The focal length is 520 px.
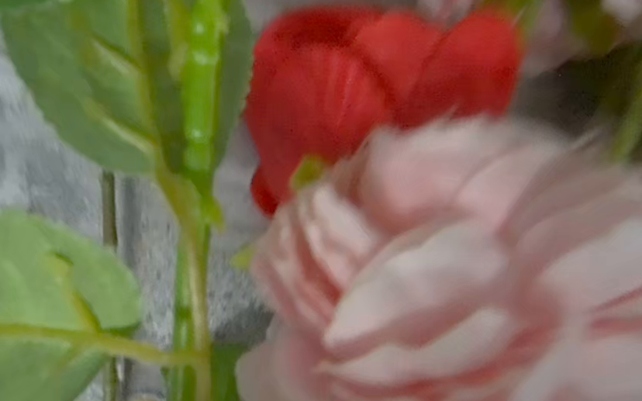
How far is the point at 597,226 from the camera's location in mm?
89

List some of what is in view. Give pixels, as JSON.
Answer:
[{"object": "pink bloom", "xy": [454, 354]}, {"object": "leafy green stem", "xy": [195, 49]}]

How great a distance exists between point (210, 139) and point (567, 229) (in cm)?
5.7

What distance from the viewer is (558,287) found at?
0.088 meters

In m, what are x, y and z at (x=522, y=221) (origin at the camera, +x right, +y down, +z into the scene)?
(0.029, 0.004, 0.092)

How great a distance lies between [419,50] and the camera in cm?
13.8

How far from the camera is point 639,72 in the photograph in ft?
0.521

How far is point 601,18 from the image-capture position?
17.2cm

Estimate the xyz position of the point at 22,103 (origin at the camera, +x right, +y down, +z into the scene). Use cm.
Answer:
(-9.6, -3.0, 15.4)

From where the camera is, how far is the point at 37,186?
152 mm

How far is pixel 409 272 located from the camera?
85 millimetres

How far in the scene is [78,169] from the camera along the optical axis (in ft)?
0.512
